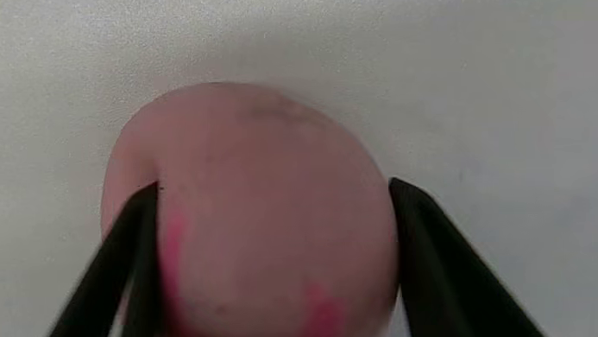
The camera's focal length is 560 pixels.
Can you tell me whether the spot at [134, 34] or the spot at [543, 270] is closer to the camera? the spot at [134, 34]
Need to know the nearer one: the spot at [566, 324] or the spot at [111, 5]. the spot at [111, 5]
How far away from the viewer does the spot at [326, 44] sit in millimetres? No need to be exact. 194mm
